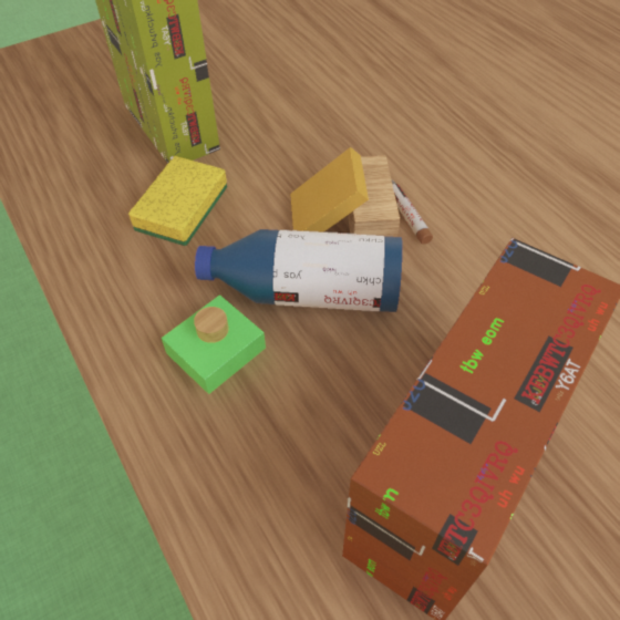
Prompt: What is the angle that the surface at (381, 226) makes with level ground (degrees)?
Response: roughly 89 deg

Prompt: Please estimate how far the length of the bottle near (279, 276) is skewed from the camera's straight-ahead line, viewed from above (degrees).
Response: roughly 84 deg

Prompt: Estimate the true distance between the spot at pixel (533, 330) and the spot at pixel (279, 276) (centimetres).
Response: roughly 21.8 centimetres

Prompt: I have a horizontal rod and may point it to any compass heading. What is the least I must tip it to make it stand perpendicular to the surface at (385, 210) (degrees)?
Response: roughly 90 deg

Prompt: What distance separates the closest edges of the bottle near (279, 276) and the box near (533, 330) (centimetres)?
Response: roughly 6.7 centimetres

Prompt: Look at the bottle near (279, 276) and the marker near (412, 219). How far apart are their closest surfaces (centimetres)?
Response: roughly 4.4 centimetres

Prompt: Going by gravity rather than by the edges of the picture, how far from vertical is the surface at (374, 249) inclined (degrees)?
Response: roughly 88 deg

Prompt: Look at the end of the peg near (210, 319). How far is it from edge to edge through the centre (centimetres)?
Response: roughly 2.7 centimetres

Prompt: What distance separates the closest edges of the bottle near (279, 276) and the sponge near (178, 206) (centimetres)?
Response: roughly 4.3 centimetres

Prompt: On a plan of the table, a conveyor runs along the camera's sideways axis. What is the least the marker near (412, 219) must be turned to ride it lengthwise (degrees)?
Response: roughly 70 deg

